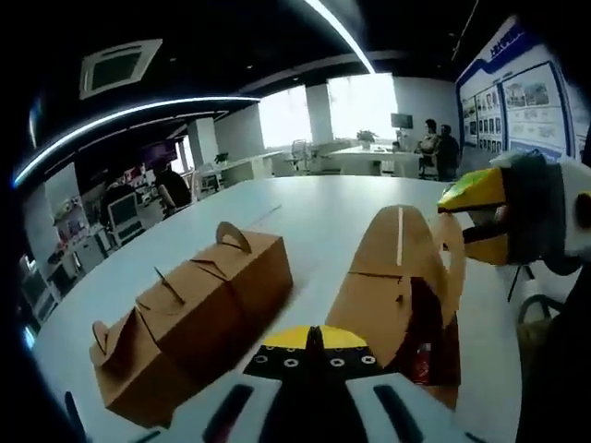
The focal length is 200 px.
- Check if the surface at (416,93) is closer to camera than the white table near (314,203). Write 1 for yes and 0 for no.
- 0
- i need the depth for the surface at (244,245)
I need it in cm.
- 23 centimetres
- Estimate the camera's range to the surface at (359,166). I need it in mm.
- 2577 millimetres
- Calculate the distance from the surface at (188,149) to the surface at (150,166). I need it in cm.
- 340 centimetres
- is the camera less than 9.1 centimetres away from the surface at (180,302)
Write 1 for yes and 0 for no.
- 0
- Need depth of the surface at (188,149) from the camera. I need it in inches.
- 180 inches
